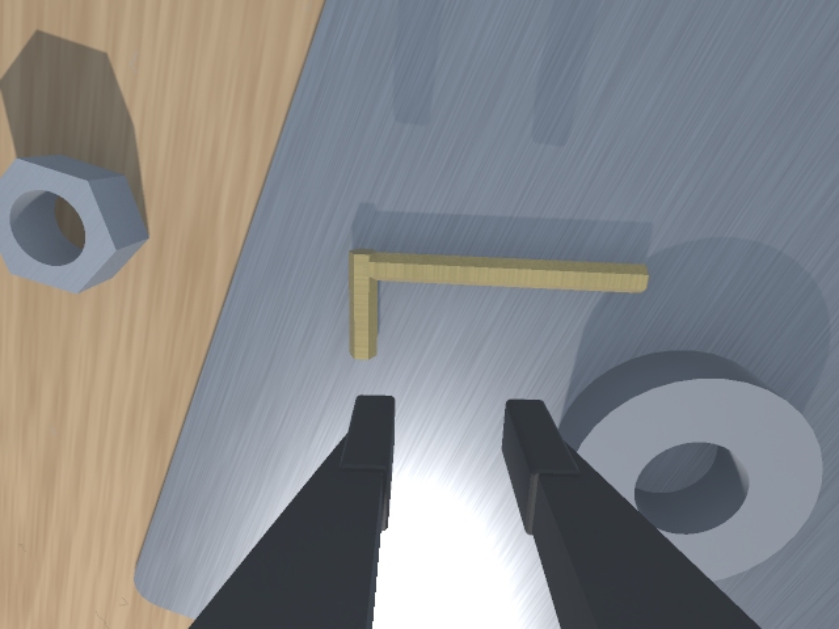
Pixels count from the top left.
Operator: fingertips to the hex key near x=472, y=274 under 2.9 cm? Return a boolean.
Robot: false
Operator: How much lateral travel brings the tool tip in line with the roll of tape near x=703, y=409?
Robot: right 7.0 cm
Operator: If the gripper were to line up with the nut near x=41, y=233, would it shift left or right?
Robot: left
Operator: left/right + up/down from the gripper's centerline to the spot at pixel x=180, y=33
Robot: left 6.9 cm and up 9.2 cm
Operator: up or down in the cam view to aim at the nut near x=41, y=233
Robot: up
